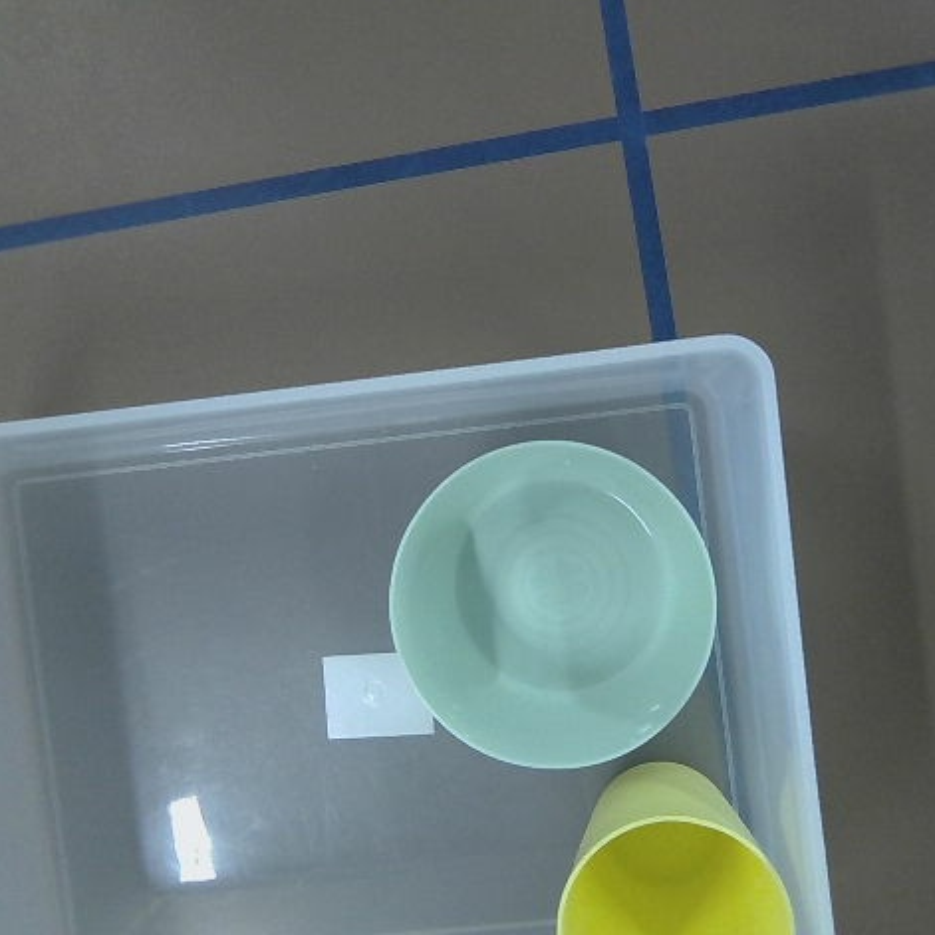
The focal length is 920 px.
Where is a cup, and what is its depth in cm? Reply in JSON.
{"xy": [671, 864], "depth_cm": 35.5}
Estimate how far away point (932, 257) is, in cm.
37.2
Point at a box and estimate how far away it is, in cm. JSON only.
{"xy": [159, 576], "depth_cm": 38.7}
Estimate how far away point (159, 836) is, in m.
0.390
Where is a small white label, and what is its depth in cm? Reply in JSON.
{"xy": [372, 697], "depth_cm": 38.5}
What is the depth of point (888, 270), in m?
0.373
